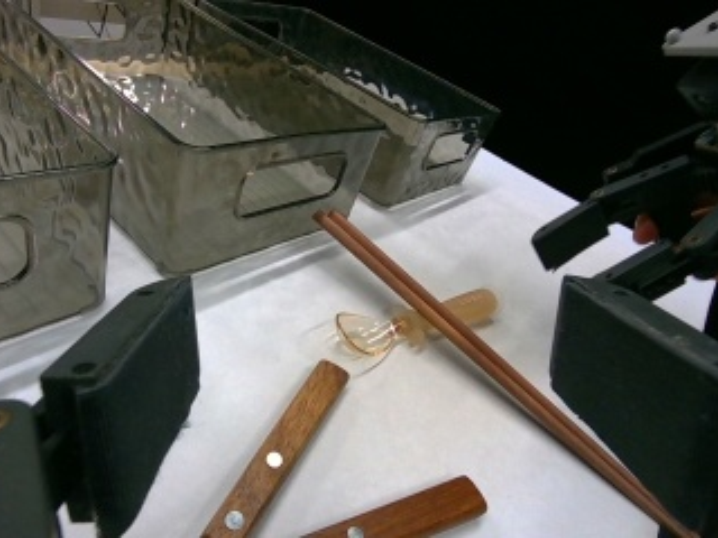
Comparing pixel [209, 113] and pixel [59, 180], the smaller distance from the camera belongs to pixel [59, 180].
distance from pixel [209, 113] to pixel [449, 175] is roughly 22 centimeters
Of pixel [5, 234] and pixel [449, 175], the camera is farther from pixel [449, 175].
How much farther pixel [290, 77] is than pixel [176, 173] from the camera: 14 centimeters.
Pixel [290, 77] and pixel [443, 319] are 21 centimeters apart.
In this image, the depth of pixel [443, 319] is roughly 27 centimeters.
Between pixel [176, 173] and pixel [5, 234], the distance is 9 centimeters.
